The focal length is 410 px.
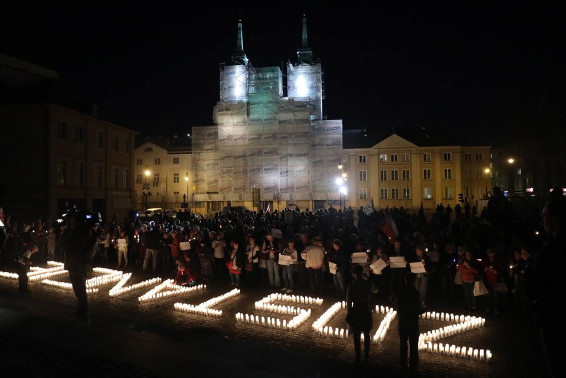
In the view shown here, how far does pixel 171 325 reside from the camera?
29.6ft

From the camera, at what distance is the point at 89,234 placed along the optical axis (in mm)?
7996

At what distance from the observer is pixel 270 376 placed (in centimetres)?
550

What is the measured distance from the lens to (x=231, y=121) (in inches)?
1815

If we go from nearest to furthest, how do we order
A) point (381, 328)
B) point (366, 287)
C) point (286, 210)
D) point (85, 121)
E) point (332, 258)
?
point (366, 287) < point (381, 328) < point (332, 258) < point (286, 210) < point (85, 121)

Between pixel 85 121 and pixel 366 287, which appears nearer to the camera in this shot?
pixel 366 287

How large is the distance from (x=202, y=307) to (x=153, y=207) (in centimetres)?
5843

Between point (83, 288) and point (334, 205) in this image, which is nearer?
point (83, 288)

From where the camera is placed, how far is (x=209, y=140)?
47.4m

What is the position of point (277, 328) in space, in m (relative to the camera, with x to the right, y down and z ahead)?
(-0.12, 3.02, 8.91)

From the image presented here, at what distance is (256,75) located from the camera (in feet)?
153

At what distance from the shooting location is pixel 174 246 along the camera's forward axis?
14.0 meters

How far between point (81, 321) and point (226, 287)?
543cm

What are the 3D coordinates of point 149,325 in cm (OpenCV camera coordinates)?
(-282, 287, 870)

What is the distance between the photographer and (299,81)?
4722cm

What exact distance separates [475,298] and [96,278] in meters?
11.3

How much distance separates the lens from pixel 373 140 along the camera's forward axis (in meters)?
62.7

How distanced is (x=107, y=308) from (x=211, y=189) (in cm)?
3678

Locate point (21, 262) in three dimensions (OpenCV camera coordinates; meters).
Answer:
(-7.11, 2.00, 11.21)

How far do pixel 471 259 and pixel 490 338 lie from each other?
223 centimetres

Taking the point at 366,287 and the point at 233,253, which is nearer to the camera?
the point at 366,287

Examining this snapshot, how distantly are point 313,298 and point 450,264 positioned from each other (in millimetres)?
3867

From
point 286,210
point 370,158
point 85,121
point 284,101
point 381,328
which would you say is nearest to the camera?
point 381,328
